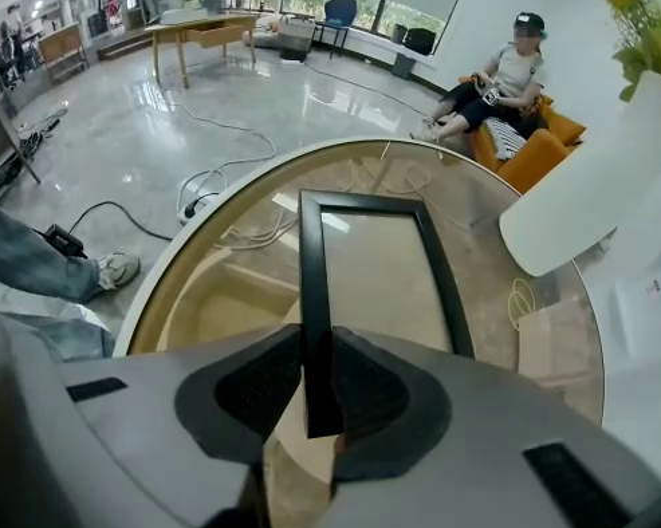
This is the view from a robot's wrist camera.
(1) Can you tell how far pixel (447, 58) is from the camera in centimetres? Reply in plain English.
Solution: 156 cm, roughly.
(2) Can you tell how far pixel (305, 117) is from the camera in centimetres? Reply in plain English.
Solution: 97 cm, roughly.
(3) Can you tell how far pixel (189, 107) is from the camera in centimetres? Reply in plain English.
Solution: 82 cm, roughly.
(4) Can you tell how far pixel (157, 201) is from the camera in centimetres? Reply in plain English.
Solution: 57 cm, roughly.
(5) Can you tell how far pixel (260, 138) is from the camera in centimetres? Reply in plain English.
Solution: 81 cm, roughly.
